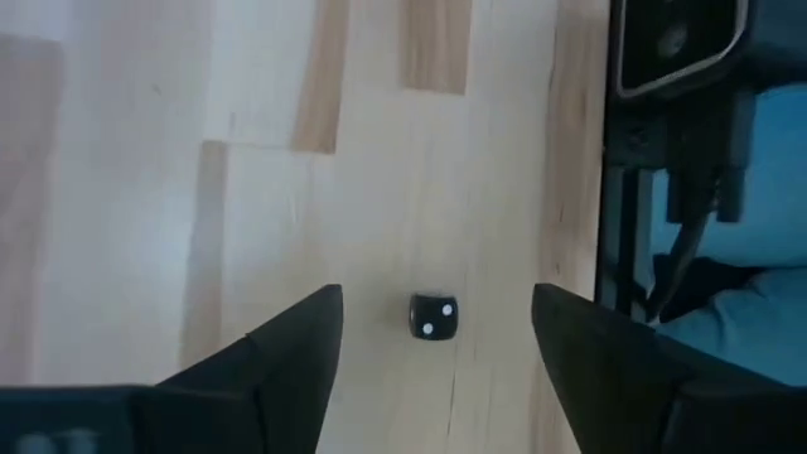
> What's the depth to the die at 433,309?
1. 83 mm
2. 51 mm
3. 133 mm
3. 133 mm
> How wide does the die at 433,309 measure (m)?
0.015 m
